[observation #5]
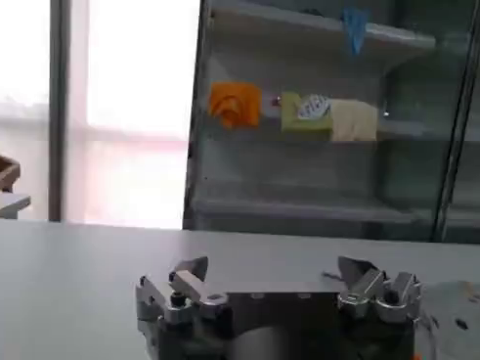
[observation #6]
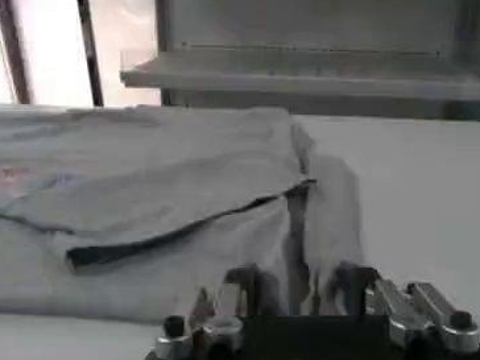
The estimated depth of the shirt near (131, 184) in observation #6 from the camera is 0.33 m.
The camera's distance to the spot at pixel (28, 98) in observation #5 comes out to 1.66 m.
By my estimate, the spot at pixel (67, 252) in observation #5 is 0.49 m from the camera.
